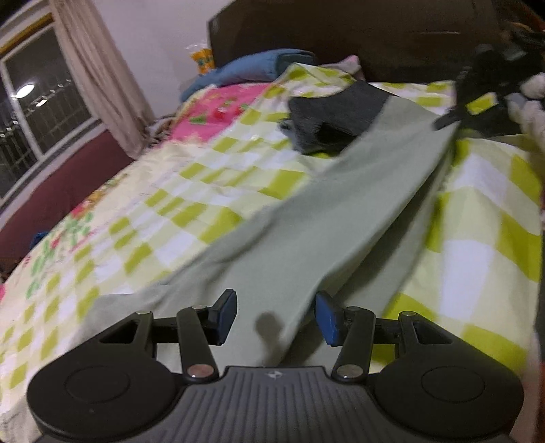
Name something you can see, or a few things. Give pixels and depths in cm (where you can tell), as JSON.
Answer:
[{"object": "dark grey folded garment", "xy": [336, 115], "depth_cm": 40.0}, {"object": "blue pillow", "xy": [258, 64], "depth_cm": 69.4}, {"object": "window", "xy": [37, 112]}, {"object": "checked bedspread", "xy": [170, 211]}]

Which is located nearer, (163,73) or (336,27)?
(336,27)

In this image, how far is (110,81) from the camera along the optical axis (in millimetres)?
1532

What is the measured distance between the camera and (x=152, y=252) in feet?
1.094

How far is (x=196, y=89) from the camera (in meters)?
1.141

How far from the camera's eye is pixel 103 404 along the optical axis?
3.7 cm

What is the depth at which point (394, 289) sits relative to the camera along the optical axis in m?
0.170

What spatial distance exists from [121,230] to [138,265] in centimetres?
20.4

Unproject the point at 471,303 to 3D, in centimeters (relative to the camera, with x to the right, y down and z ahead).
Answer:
(12.2, 4.8, 11.4)

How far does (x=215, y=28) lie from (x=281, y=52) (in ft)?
2.600

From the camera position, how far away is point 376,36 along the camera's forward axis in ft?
1.969

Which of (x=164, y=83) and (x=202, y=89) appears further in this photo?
(x=164, y=83)

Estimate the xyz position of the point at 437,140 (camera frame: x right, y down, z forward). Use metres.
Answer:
(0.184, -0.093, 0.231)

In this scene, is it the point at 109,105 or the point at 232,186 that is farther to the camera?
the point at 109,105

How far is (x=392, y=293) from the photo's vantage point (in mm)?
169

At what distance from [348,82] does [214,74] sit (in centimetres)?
68.0

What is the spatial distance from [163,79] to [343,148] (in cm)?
226.2

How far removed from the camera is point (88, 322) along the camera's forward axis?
220 millimetres
